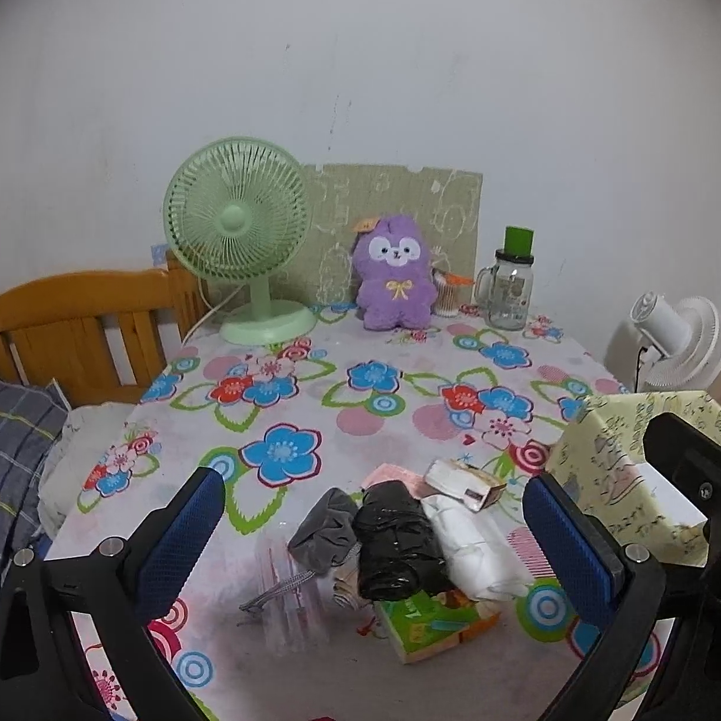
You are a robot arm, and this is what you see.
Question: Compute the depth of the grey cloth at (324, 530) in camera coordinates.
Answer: About 212 millimeters.

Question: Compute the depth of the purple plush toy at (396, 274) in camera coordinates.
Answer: About 591 millimeters.

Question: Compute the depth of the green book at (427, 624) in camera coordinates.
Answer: About 177 millimeters.

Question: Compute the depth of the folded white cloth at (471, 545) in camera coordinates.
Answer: About 200 millimeters.

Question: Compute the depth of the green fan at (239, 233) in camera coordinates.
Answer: About 433 millimeters.

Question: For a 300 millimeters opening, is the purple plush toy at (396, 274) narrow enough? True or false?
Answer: true

